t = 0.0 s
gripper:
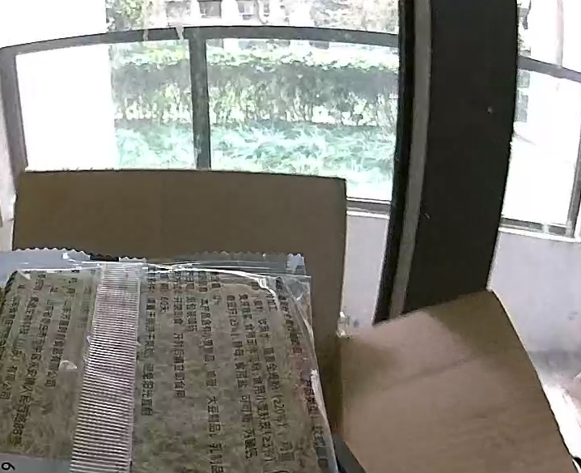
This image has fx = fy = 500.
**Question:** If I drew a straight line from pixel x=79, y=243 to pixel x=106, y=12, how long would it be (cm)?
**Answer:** approx 159.9 centimeters

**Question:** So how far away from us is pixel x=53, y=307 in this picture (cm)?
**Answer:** The camera is 10.8 centimeters from pixel x=53, y=307.

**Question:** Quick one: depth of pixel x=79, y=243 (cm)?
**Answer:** Estimated at 36.7 centimeters.

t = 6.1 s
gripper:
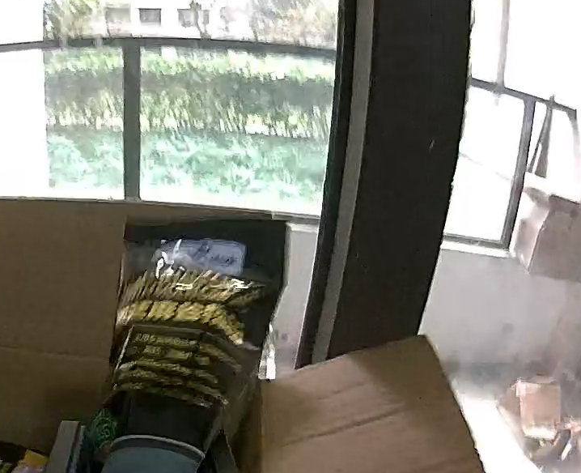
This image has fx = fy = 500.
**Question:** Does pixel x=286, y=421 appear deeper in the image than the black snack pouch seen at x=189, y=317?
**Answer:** Yes

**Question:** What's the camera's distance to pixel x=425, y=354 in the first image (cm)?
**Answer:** It's 29.5 centimeters away.

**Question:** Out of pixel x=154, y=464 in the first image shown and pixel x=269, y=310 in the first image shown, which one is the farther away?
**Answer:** The more distant is pixel x=269, y=310 in the first image shown.

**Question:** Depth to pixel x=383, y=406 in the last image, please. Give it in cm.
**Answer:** Looks like 26.7 centimeters.

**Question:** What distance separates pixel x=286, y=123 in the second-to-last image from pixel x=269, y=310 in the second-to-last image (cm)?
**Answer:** Just about 172.9 centimeters.

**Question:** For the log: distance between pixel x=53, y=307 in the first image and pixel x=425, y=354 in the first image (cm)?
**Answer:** I'd say 24.0 centimeters.

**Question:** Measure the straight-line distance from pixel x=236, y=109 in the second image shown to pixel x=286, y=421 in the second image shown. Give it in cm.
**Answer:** Roughly 157.3 centimeters in a straight line.

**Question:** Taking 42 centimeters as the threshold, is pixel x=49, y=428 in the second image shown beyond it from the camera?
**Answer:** No

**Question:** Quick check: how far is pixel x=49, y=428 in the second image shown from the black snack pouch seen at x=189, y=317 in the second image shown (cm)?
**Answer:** About 29.6 centimeters, straight-line.

